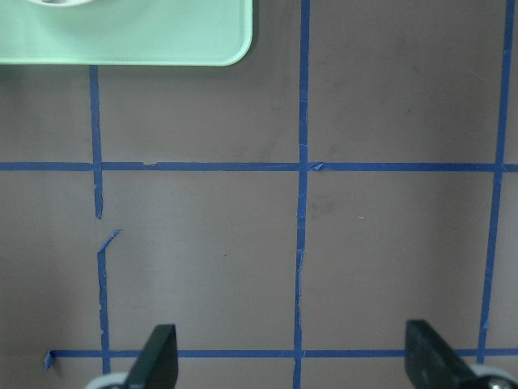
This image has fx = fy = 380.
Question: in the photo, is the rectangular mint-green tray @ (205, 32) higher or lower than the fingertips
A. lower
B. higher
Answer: B

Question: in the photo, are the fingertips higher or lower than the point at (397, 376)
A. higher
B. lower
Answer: A

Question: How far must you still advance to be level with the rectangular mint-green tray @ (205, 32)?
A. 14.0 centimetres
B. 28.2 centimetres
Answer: B

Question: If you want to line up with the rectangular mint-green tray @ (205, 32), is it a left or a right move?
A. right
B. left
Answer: B

